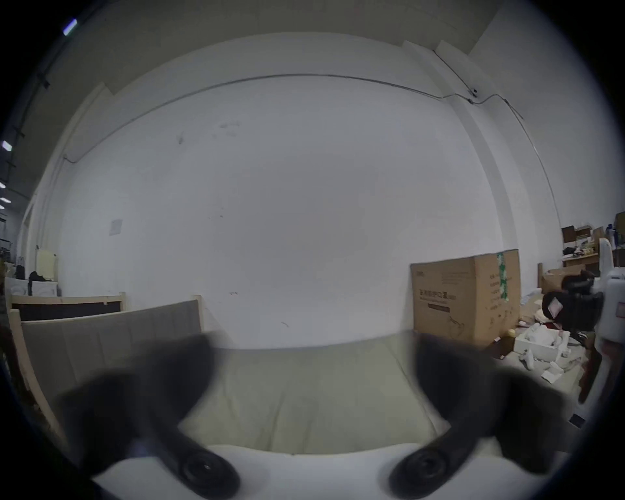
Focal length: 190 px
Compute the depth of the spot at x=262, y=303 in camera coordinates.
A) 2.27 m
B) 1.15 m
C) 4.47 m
B
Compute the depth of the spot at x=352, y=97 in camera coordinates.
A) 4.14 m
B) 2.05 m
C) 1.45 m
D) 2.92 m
C
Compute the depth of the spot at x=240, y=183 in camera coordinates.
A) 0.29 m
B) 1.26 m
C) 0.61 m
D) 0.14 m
B
